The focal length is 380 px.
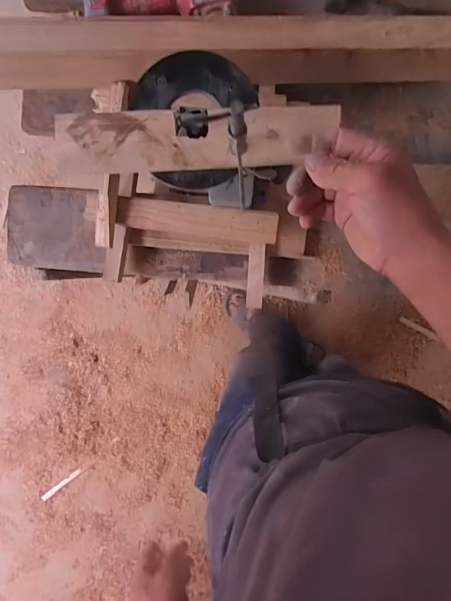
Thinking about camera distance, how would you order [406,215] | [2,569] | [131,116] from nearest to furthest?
[406,215]
[131,116]
[2,569]

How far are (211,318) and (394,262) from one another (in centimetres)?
101.5

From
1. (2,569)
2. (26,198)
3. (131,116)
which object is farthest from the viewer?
(2,569)

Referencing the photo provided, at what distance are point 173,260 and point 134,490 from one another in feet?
3.45

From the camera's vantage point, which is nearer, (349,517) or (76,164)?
(349,517)

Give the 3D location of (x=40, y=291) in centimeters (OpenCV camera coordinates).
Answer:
(-65.8, -3.1, 133.7)

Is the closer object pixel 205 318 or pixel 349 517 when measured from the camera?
pixel 349 517

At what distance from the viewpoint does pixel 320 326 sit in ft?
4.35

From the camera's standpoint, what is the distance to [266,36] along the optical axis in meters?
0.55

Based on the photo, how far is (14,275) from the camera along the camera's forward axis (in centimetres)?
137.7

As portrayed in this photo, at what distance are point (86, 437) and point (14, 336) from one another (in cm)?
44.9

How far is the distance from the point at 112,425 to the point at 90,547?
1.547 feet

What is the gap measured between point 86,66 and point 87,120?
19.8cm

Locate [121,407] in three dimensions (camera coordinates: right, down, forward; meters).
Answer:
(-0.366, 0.376, 1.324)

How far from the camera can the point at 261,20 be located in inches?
21.58

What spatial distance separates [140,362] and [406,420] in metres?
1.07

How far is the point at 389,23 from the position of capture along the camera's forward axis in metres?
0.56

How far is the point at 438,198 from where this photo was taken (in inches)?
50.14

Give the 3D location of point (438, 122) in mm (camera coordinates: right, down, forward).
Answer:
(356, -298, 623)

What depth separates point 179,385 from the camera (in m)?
1.31

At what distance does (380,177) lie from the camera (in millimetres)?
275

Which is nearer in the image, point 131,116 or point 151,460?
point 131,116

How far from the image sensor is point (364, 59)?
1.832ft
